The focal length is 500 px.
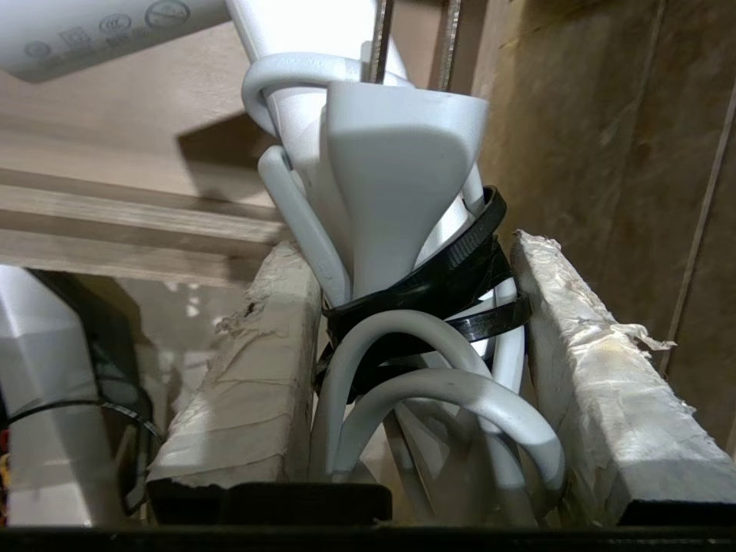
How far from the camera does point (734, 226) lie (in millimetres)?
270

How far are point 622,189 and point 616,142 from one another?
0.039 m

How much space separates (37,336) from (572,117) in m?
0.536

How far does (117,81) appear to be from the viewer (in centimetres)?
41.7

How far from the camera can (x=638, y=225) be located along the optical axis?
338 millimetres

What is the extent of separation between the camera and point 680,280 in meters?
0.301

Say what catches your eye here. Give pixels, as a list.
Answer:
- hair dryer (77,34)
- coiled white cord (436,383)

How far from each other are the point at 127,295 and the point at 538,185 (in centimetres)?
54.5

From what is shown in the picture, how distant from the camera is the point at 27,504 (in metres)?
0.495

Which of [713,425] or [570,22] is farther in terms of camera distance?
[570,22]

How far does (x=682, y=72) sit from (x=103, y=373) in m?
0.608

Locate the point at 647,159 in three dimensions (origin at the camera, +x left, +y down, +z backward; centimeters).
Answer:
(-19.5, -8.2, -33.4)

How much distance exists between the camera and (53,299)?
19.48 inches

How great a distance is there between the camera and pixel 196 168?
447 millimetres

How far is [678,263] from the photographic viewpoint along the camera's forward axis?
30.4 cm

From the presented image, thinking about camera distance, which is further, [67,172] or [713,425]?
[67,172]

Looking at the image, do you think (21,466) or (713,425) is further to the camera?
(21,466)

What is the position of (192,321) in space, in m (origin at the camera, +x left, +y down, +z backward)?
(0.248, 0.064, -0.695)
